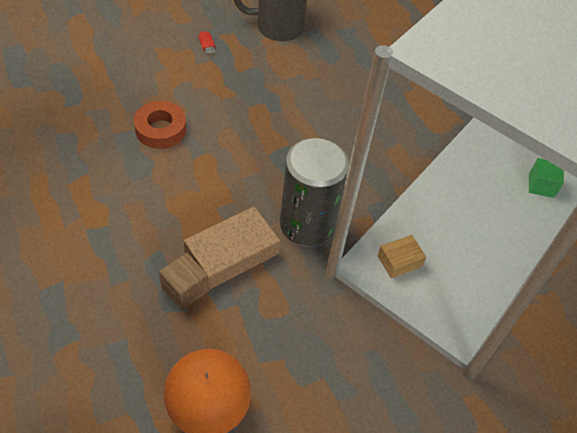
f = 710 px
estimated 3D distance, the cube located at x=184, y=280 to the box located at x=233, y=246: 7.1 cm
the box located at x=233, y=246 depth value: 78.1 cm
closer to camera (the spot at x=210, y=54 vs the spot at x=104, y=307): the spot at x=104, y=307
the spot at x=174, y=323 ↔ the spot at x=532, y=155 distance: 50.5 cm
